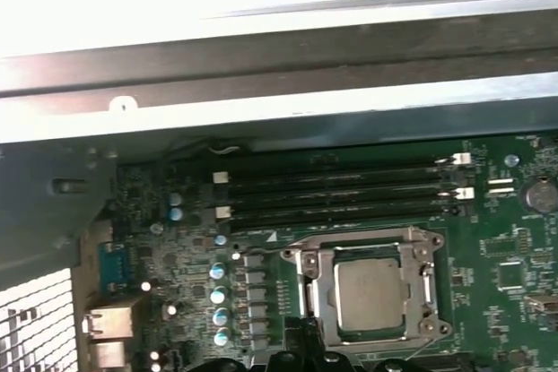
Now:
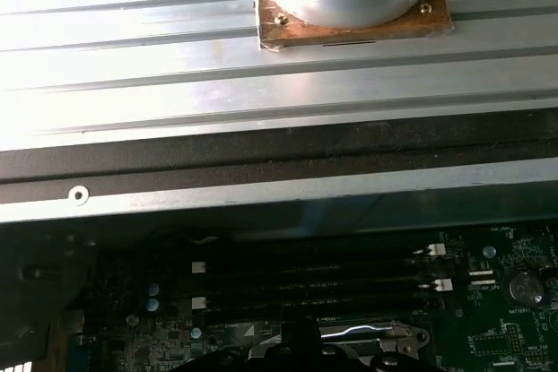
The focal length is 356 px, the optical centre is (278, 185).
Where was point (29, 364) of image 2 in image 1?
[67, 270]
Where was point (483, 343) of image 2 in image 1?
[493, 246]
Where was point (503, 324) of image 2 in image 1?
[515, 229]
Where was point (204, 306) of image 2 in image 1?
[228, 215]
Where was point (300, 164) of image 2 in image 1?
[376, 69]
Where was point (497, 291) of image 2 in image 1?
[514, 199]
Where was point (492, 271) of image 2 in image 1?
[511, 179]
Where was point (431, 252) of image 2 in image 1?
[456, 161]
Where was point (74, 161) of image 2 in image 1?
[113, 67]
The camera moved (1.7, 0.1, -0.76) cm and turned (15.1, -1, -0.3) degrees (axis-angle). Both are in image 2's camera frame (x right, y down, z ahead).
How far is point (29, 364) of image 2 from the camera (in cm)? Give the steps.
In image 1: (67, 270)
Lens distortion: small
With the camera's turn undone = (67, 270) rotated by (-15.1, 1, 0.3) degrees = (53, 376)
Parallax in x = 53 - 29 = 24 px
Pixels from centre = 53 - 278 = -225 px
Depth = (focal length * move right - pixels from centre * move ahead) / parallax = (356 * 1.7 - (-225) * (-0.76)) / 24 = (605.2 - 171) / 24 = 434.2 / 24 = 18.1 cm
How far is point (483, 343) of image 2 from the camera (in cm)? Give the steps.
In image 1: (493, 246)
Lens distortion: small
With the camera's turn undone = (493, 246) rotated by (-15.1, 1, 0.3) degrees = (520, 352)
Parallax in x = 520 - 483 = 37 px
Pixels from centre = 520 - 278 = 242 px
Depth = (focal length * move right - pixels from centre * move ahead) / parallax = (356 * 1.7 - 242 * (-0.76)) / 37 = (605.2 - (-183.92)) / 37 = 789.12 / 37 = 21.3 cm
